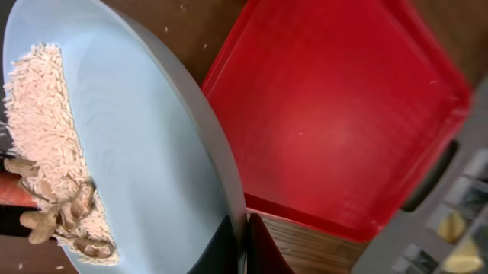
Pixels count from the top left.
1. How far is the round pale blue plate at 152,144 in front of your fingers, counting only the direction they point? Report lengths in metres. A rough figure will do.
about 0.03 m
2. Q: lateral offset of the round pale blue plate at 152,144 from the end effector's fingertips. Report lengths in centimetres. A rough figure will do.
left 4 cm
